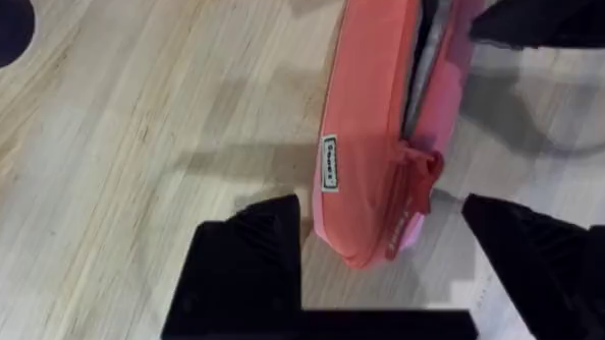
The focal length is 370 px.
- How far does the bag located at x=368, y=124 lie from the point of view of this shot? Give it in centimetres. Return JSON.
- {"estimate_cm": 21.5}
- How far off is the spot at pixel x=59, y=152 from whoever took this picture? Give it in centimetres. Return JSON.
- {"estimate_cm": 28.1}
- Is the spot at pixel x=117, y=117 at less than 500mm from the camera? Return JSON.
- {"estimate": true}
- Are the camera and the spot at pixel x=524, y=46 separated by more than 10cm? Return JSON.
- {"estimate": true}
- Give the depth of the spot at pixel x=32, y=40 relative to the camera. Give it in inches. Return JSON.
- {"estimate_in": 11.3}
